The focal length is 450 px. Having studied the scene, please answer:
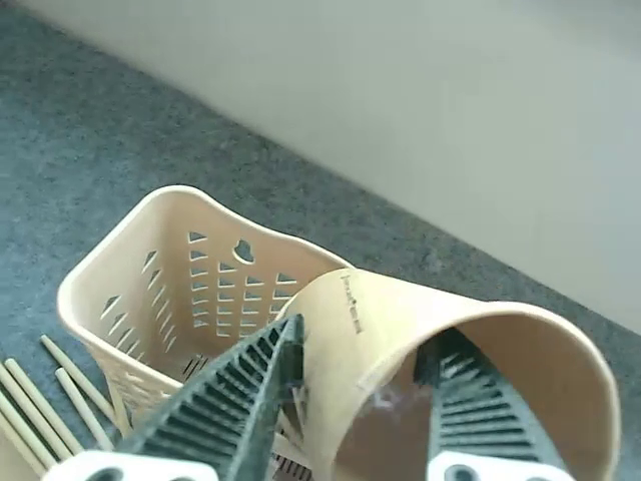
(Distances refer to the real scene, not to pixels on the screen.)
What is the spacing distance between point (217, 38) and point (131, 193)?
158mm

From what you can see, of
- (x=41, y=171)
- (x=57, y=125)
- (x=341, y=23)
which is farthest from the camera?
(x=57, y=125)

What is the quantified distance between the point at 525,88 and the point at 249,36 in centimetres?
22.8

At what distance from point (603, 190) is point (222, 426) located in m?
0.34

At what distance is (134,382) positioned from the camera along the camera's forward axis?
0.18 meters

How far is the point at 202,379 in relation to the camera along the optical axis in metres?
0.10

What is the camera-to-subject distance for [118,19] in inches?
17.51

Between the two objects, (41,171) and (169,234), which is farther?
(41,171)

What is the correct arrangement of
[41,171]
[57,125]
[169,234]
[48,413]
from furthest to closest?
1. [57,125]
2. [41,171]
3. [48,413]
4. [169,234]

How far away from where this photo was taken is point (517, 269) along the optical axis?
1.382ft

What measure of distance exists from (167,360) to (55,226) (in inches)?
5.86

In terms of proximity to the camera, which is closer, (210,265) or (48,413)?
(210,265)

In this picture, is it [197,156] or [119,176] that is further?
[197,156]

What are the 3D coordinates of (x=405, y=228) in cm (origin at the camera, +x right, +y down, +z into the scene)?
(6.8, -1.1, 42.2)

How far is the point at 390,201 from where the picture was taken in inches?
17.26

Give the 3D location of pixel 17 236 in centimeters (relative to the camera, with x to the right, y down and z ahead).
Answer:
(-23.3, -0.3, 33.5)

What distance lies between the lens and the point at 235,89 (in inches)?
17.16

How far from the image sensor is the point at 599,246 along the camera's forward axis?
36.6 cm

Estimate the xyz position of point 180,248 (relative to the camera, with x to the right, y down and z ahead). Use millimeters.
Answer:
(-74, 3, 222)

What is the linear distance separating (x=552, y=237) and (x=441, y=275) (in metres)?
0.10

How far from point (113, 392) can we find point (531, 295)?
13.43 inches

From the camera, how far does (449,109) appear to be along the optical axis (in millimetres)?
347

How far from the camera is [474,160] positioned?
1.207 feet
